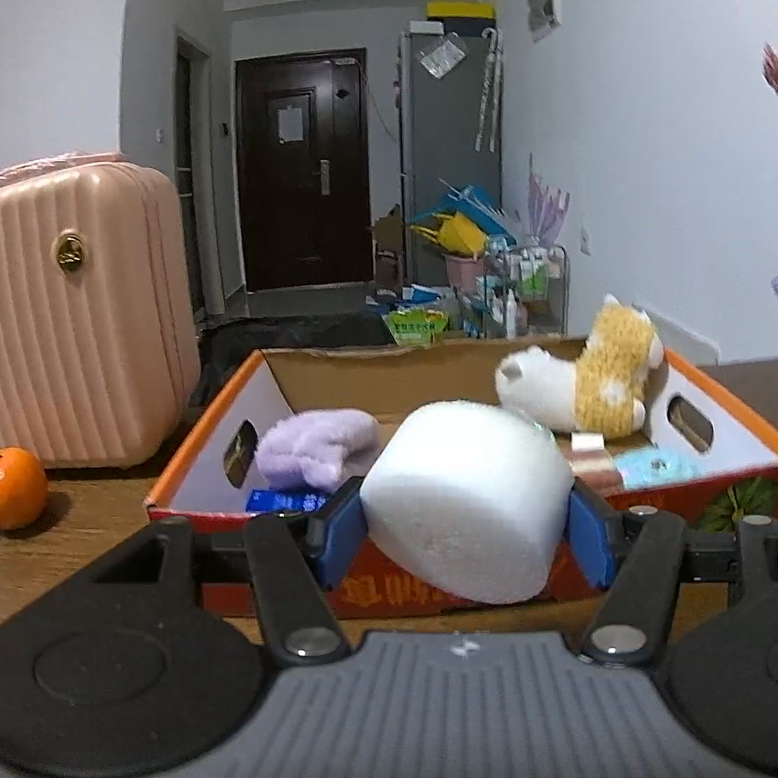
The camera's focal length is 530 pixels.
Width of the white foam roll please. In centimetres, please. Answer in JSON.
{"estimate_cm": 5.0}
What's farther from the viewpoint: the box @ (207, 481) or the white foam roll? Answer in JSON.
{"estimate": "box"}
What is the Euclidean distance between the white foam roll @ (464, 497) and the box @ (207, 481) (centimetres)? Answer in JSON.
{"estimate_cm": 20.1}
